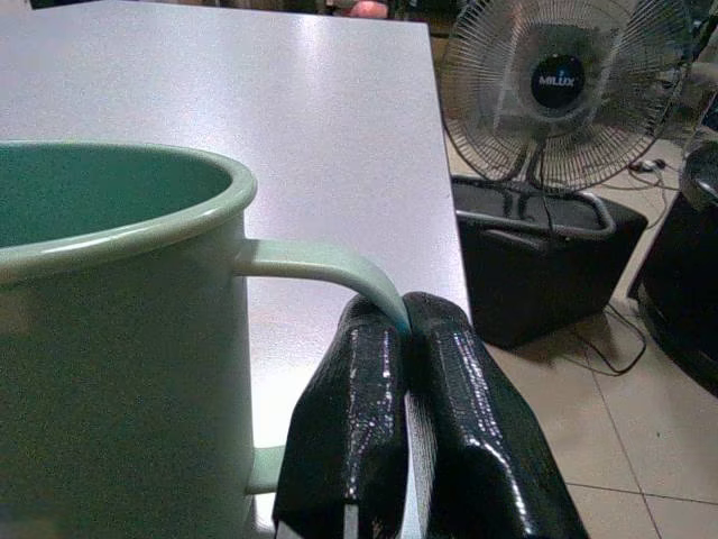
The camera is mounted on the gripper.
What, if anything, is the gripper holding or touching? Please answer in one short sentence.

The gripper is holding the handle of a green mug.

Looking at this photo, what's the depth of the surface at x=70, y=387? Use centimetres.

7.3

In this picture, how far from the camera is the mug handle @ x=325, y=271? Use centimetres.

8.6

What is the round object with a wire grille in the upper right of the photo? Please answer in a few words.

An electric fan

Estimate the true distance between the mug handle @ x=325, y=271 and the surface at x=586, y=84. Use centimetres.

93.9

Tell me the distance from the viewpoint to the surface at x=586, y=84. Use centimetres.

84.9

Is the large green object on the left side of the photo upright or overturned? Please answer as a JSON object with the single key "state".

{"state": "upright"}

